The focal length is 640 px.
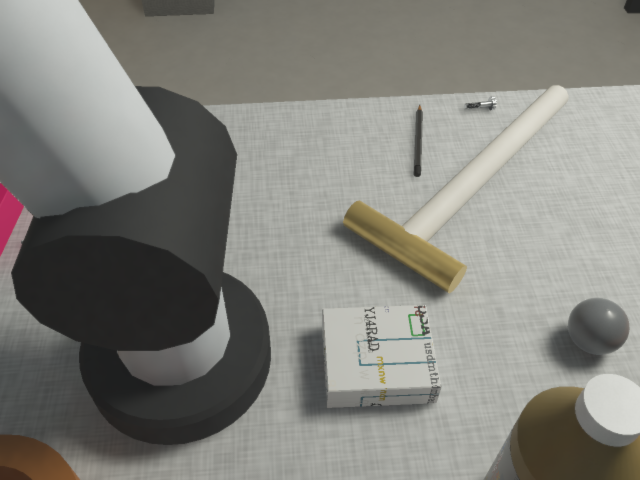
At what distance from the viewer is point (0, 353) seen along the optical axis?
1.591 feet

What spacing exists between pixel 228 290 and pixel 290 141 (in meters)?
0.218

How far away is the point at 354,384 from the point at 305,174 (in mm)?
241

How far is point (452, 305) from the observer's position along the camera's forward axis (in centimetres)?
51.7

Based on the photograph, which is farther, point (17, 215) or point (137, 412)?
point (17, 215)

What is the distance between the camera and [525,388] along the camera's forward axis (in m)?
0.469

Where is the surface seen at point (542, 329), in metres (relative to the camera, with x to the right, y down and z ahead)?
(0.176, 0.071, 0.502)

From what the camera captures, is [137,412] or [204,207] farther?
[137,412]

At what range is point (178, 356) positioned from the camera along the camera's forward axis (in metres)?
0.406

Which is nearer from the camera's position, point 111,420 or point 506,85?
point 111,420

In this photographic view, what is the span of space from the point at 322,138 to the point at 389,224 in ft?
0.505

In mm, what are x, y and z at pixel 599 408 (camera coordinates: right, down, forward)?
(127, 77, 289)

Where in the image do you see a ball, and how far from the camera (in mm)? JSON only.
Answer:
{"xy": [598, 326], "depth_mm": 460}

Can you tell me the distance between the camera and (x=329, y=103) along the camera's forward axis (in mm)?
686

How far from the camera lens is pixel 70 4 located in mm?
265

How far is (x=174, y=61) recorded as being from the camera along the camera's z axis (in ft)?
7.673

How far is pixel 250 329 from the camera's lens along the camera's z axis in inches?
18.09

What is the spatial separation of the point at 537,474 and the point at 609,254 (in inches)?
11.65

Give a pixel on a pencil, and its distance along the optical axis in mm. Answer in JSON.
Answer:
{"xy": [418, 142], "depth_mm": 636}
